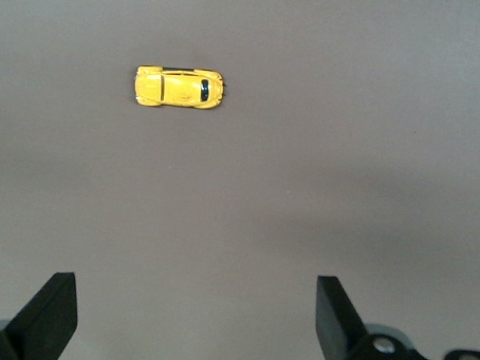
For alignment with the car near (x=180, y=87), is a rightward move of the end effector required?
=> no
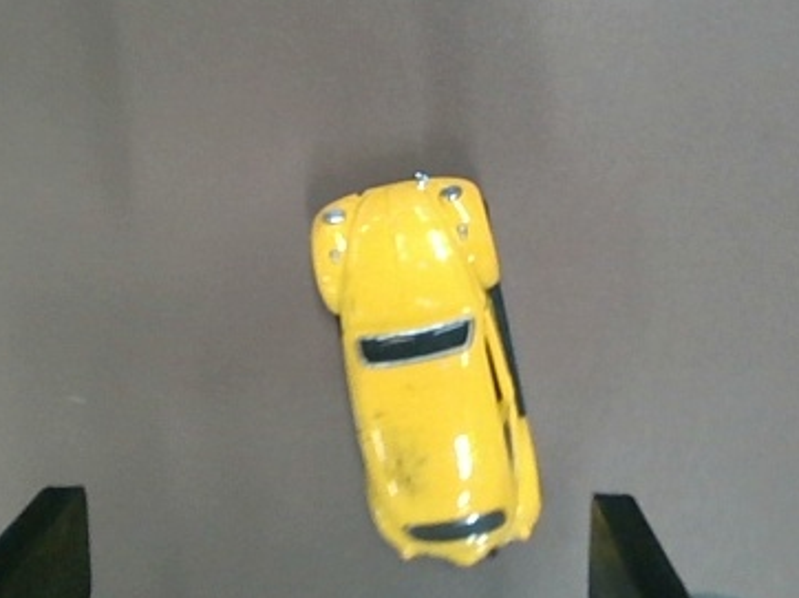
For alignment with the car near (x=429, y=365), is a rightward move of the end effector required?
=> yes
